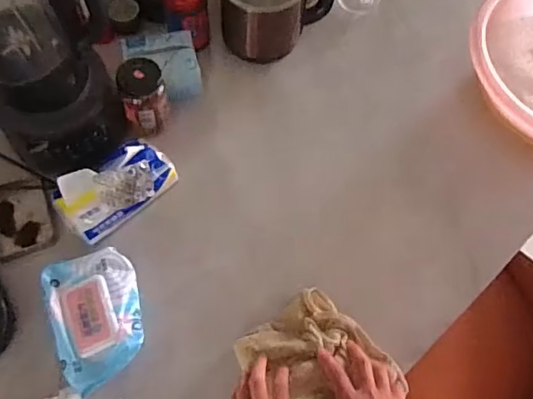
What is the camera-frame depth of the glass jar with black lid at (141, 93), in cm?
78.7
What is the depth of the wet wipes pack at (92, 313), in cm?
68.0
